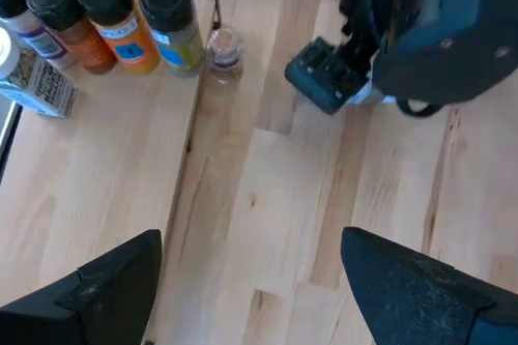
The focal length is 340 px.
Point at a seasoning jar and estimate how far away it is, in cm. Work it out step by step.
Position in the image: (177, 41)
Opposite edges: (153, 38), (198, 28)
Size in pixels = sqrt((198 - 153)^2 + (38 - 28)^2) = 46 px
Physical size ≈ 4.2 cm
Distance = focal length * physical size / size in pixels = 340 * 4.2 / 46 = 31.0 cm
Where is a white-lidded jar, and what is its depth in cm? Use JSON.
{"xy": [11, 68], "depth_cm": 28.2}
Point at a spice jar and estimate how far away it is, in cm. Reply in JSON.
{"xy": [113, 15], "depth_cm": 27.9}
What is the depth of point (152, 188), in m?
0.356
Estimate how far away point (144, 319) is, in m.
0.092
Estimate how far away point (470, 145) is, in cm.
37.7
